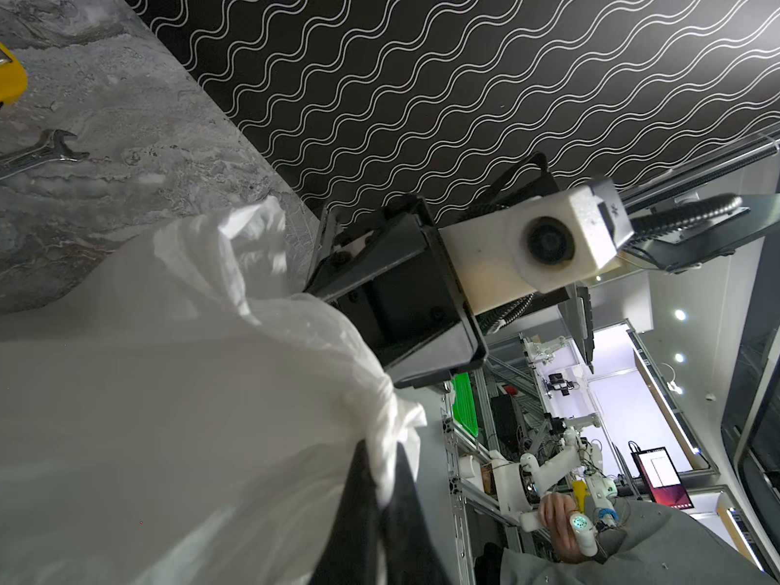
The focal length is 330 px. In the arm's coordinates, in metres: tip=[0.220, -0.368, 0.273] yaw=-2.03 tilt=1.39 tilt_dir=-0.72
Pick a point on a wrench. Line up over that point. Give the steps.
Wrench: pixel (43, 153)
Going straight down, the gripper lands at: (335, 474)
Offset right in the image ≈ -0.140 m
Offset up in the image ≈ 0.239 m
Image right, in the arm's axes = (cos(yaw), sin(yaw)) = (cos(-2.03), sin(-2.03)) = (-0.443, -0.896)
Image up, in the arm's axes = (-sin(yaw), cos(yaw)) = (0.896, -0.443)
Move = offset right × image right + offset up × image up = -0.140 × (-0.443, -0.896) + 0.239 × (0.896, -0.443) = (0.276, 0.020) m
Target = tip + move = (0.220, -0.368) + (0.276, 0.020) = (0.496, -0.348) m
Length of the move = √(0.276² + 0.020²) = 0.277 m
Already lined up (within 0.02 m)? 0.277 ≥ 0.02, so no
